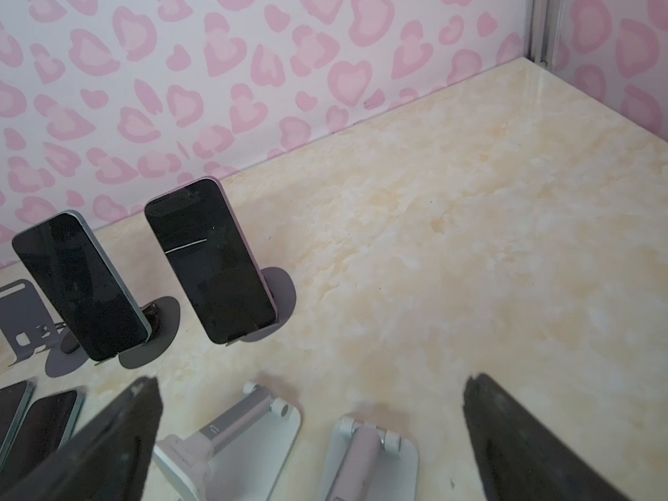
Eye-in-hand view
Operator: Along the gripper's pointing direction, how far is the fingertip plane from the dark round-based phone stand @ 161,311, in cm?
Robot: About 25.9 centimetres
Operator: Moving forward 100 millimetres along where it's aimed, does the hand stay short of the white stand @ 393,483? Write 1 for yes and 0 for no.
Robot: 0
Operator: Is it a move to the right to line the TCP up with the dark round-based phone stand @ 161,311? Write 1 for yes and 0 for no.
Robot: 0
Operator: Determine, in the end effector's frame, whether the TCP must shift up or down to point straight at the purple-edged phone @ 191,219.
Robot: Down
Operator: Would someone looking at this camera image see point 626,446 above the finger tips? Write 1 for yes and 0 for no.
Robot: 0
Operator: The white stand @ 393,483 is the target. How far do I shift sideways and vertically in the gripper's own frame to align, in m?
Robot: 0.061 metres right, 0.183 metres down
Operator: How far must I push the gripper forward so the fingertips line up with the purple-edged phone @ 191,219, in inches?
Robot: About 7.6 inches
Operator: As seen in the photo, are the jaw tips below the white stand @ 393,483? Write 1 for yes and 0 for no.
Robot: 0
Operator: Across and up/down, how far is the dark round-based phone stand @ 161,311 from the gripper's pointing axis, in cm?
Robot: 18.3 centimetres left, 21.5 centimetres down
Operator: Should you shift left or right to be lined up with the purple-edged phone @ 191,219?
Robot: Left
